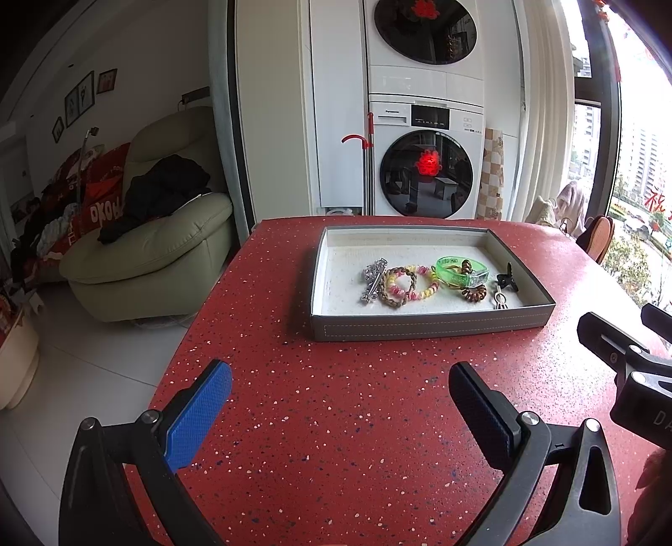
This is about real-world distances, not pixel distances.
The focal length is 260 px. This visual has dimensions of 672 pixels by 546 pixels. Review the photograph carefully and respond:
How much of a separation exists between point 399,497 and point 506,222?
1.992 ft

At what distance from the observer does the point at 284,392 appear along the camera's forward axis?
21.6 centimetres

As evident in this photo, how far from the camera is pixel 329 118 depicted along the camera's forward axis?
107.0 cm

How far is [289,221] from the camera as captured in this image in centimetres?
54.1

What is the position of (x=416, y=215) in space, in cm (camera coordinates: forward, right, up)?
(131.1, 41.4, 38.6)

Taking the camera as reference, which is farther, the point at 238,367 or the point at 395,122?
the point at 395,122

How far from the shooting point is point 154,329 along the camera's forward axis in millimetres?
1054

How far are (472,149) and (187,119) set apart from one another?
5.123 feet

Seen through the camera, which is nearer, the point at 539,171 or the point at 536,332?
the point at 536,332

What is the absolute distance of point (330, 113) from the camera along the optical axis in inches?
41.45

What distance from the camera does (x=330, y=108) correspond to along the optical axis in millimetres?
1040

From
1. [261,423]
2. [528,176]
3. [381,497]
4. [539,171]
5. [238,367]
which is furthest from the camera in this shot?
[528,176]

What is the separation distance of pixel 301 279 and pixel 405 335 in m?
0.17

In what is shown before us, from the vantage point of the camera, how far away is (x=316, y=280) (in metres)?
0.29

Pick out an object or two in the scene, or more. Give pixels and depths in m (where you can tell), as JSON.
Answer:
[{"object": "brown spiral hair tie", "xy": [473, 292]}, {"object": "pale hairpin", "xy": [499, 300], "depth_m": 0.288}, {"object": "cream sofa", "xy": [159, 252], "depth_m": 0.770}, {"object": "silver clip", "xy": [372, 280], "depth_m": 0.330}, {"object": "braided brown band", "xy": [397, 289]}, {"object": "table", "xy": [336, 420], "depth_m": 0.193}]

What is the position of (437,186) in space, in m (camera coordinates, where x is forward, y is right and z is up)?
(1.205, 0.512, 0.523)

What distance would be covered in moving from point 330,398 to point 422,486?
10.9cm

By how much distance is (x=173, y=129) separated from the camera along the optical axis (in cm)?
105.3
